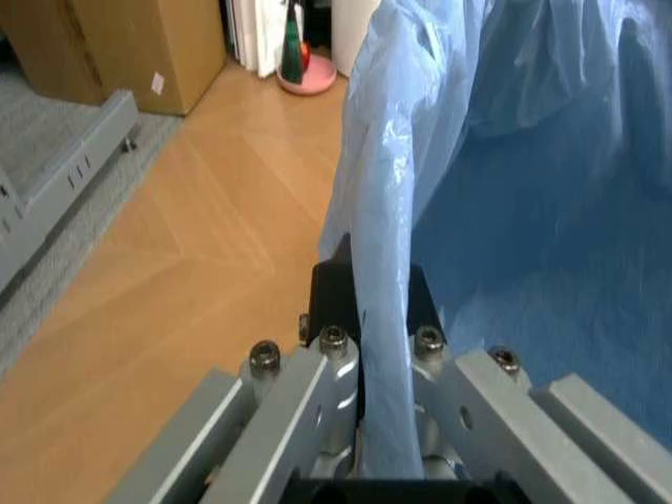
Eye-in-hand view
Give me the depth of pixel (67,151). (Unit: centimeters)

About 70.5 cm

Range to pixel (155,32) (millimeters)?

About 863 mm

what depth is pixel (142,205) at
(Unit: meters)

About 0.760 m

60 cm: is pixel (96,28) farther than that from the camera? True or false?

True

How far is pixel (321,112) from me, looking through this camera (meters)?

About 1.032 m

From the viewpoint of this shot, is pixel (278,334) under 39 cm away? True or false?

False

